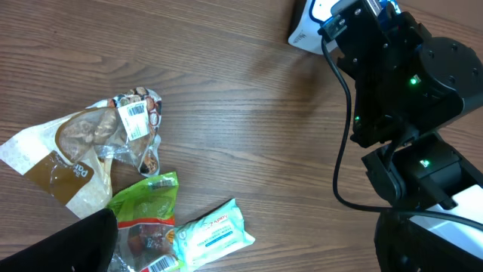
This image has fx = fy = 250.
[INFO] fingertips to the packet @ (212, 237) along approach axis: 21.7 centimetres
[INFO] the packet @ (212, 237) left-right offset from the fingertips: 4.9 centimetres to the left
[INFO] Image up/down needed from the gripper's centerline for the packet @ (212, 237): down
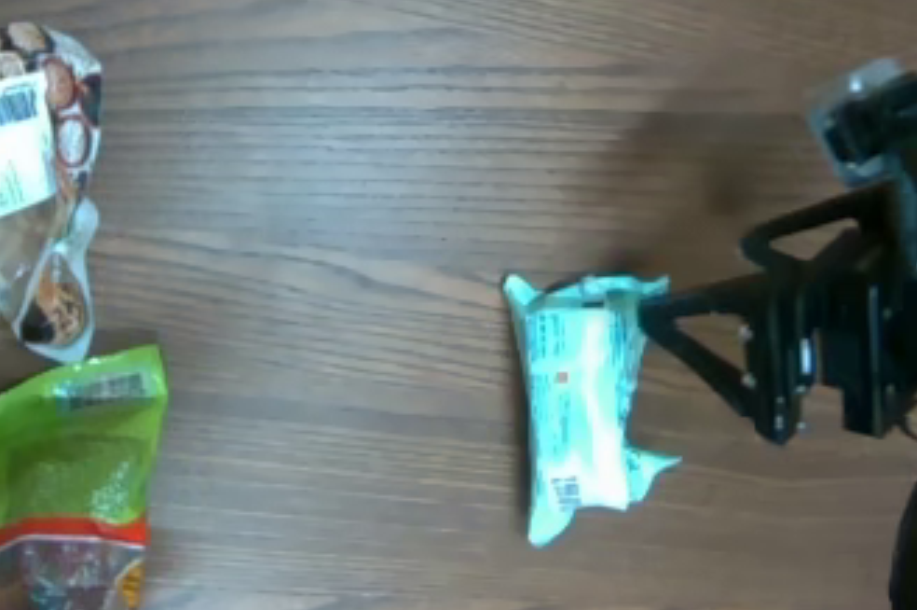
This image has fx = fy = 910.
[INFO] fingertips to the packet @ (580, 334) along approach axis: 30.8 centimetres
[INFO] the packet @ (580, 334) left-right offset from the fingertips: 8.9 centimetres to the right
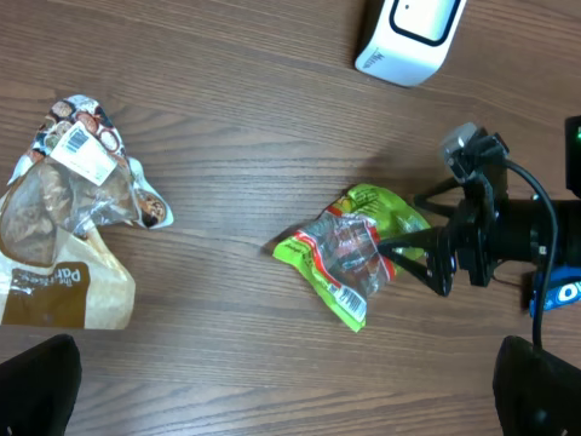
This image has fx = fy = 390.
[INFO] fingertips to the packet @ (39, 274) along approach axis: 21.8 centimetres
[INFO] the packet @ (39, 274) left-right offset from the fingertips: 21.5 centimetres to the left
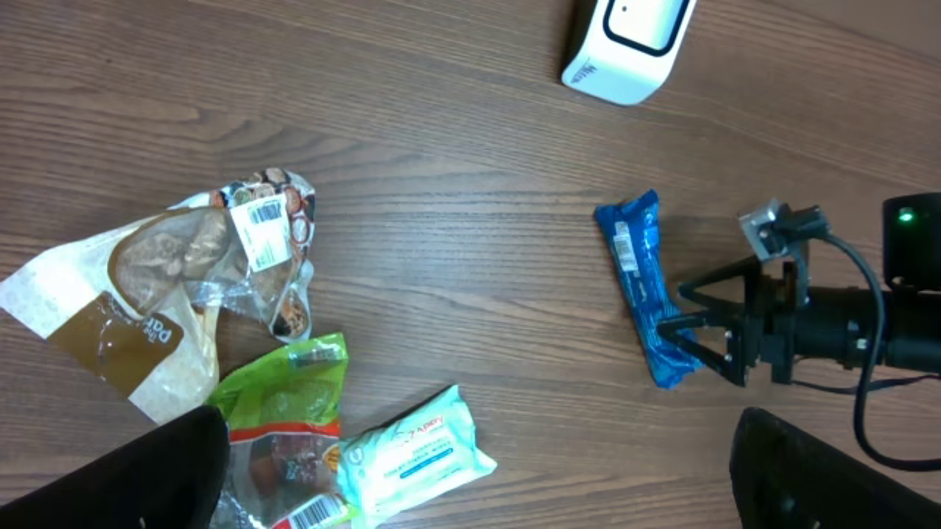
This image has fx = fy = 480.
[INFO] fingertips to the packet @ (416, 457) along approach axis: 21.9 centimetres
[INFO] the packet @ (416, 457) left-right offset from the fingertips: 4.7 centimetres to the left
